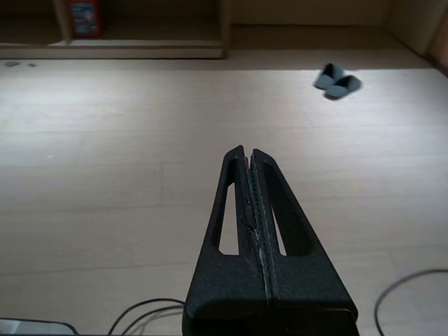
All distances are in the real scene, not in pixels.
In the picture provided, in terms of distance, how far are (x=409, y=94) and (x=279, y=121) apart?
2.485ft

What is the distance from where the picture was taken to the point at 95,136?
119.6 cm

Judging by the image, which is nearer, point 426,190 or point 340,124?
point 426,190

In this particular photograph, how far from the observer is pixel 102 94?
141.9 cm

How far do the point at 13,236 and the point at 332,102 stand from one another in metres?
1.342

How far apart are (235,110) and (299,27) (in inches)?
47.13

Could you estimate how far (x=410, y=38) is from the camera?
6.514 feet

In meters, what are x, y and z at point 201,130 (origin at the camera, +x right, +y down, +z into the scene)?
(-0.089, -0.149, 1.259)

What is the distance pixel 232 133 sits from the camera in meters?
1.259

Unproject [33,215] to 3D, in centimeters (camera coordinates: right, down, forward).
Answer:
(-55.3, 13.8, 91.1)

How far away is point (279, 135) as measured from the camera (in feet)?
4.151

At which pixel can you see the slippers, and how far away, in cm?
[339,85], 158.1 cm

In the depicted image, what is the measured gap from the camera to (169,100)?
1.408m

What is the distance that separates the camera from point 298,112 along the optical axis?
1.397 metres

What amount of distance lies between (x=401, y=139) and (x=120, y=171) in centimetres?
110.8

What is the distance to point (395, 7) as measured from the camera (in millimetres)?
2099

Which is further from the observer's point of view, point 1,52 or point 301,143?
point 1,52

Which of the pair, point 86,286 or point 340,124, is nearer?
point 86,286
